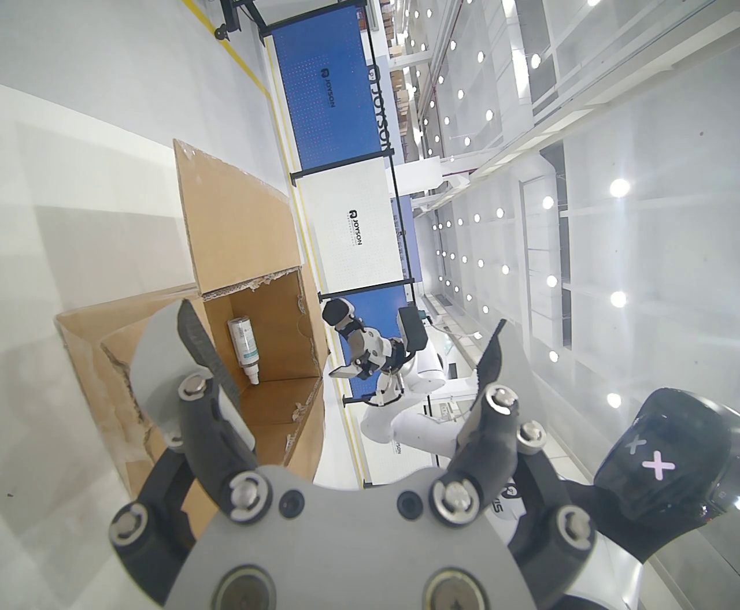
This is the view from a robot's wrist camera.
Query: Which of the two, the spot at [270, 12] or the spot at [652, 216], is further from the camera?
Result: the spot at [652, 216]
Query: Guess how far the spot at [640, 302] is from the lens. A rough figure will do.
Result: about 3.5 m
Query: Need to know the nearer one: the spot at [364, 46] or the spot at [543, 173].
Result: the spot at [364, 46]
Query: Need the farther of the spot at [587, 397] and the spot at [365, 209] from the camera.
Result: the spot at [587, 397]
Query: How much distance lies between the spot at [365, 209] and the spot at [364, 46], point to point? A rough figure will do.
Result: about 1.6 m
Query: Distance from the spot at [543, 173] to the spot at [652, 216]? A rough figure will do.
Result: about 1.9 m
